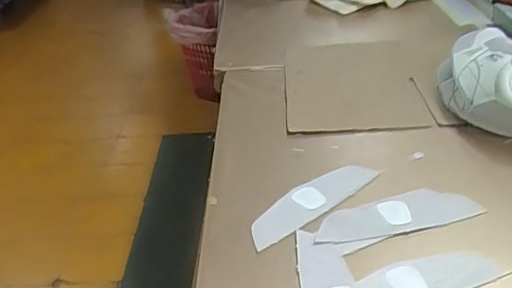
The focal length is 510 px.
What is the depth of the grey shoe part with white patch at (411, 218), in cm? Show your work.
Edges: (314, 238), (480, 204)
Physical size ≈ 18.9 cm
Size in the image = sqrt((480 - 314)^2 + (238 - 204)^2) = 169 px
Depth = focal length * physical size / size in the image = 510 * 18.9 / 169 = 57.0 cm
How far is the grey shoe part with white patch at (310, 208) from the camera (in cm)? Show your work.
Edges: (255, 247), (378, 171)
Physical size ≈ 17.3 cm
Size in the image = sqrt((378 - 255)^2 + (247 - 171)^2) = 145 px
Depth = focal length * physical size / size in the image = 510 * 17.3 / 145 = 60.8 cm
